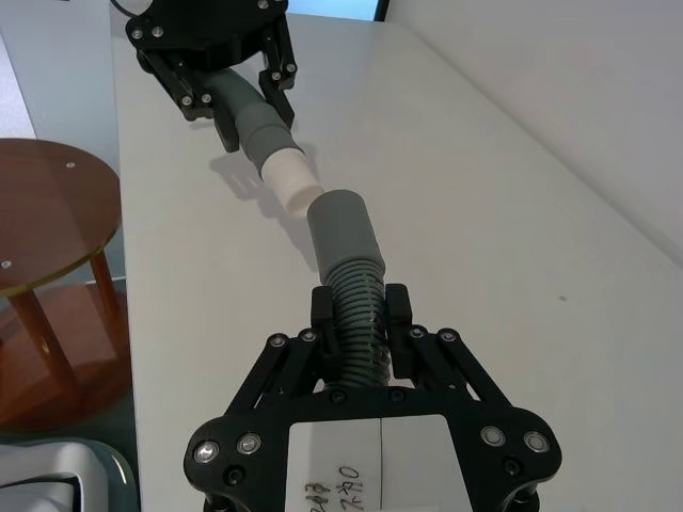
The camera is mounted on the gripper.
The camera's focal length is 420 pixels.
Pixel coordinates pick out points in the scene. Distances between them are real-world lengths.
how far between point (593,98) and point (493,300)
Reply in plain English.
=> Measured point to point, point (593,98) and point (493,300) are 285 millimetres apart.
Which is the more faraway one, point (531,128) or point (152,307)? Reply in plain English.
=> Of point (531,128) and point (152,307), the one with the larger depth is point (531,128).
Okay, point (218,297) versus point (73,57): which one's closer to the camera? Reply in plain English.
=> Between point (73,57) and point (218,297), the nearer to the camera turns out to be point (218,297).
Checking: how far is point (593,98) from my camera right now? Reply in plain English.
=> Relative to the camera, point (593,98) sits at a depth of 446 millimetres.
Point (174,257) is how far from the camera? Reply in plain English.
=> The depth of point (174,257) is 317 millimetres.
